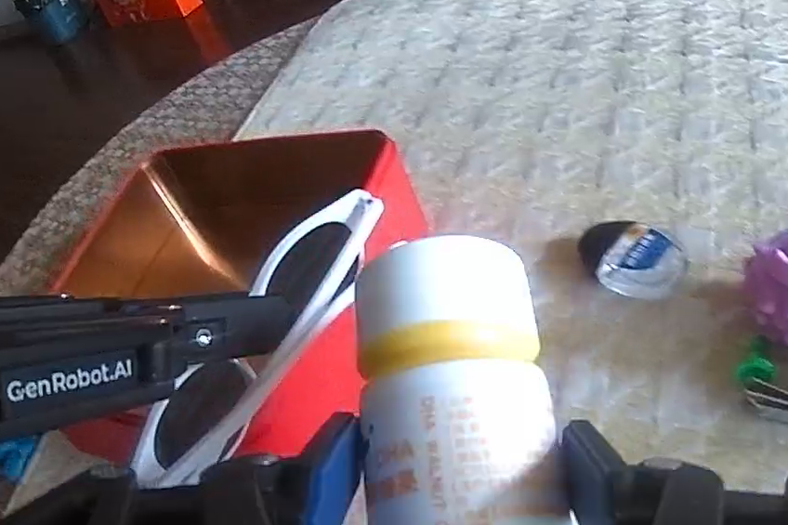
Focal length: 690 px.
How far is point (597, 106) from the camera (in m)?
0.424
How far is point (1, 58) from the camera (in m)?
2.748
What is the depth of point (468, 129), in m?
0.440
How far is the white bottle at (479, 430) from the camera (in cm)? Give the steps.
True size ≈ 3.7 cm
Edges: (365, 441), (556, 424)
Size in pixels = √((556 − 365)² + (441 − 424)²) = 192 px
Depth = focal length × true size ÷ size in pixels = 690 × 3.7 ÷ 192 = 13.3 cm
